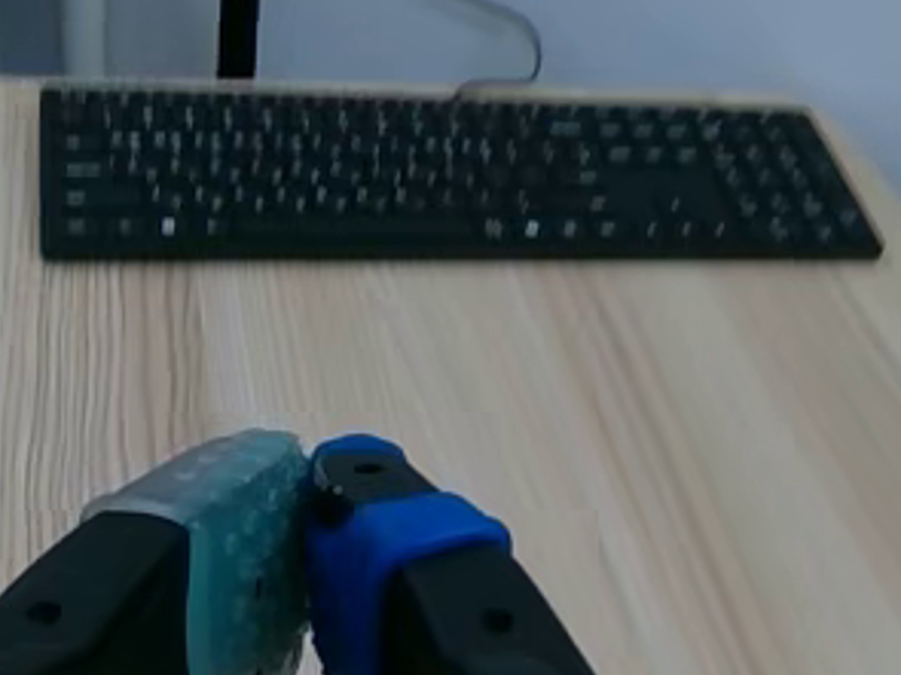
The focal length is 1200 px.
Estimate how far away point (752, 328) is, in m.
0.561
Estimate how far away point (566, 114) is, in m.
0.624
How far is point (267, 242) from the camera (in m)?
0.535
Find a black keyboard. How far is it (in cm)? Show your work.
Position in the image: (450, 178)
Edges: (41, 174), (844, 174)
Size in pixels = 844 - 41 = 803 px
Real size ≈ 40.7 cm
Distance from the camera = focal length · real size / size in pixels = 1200 · 40.7 / 803 = 60.8 cm
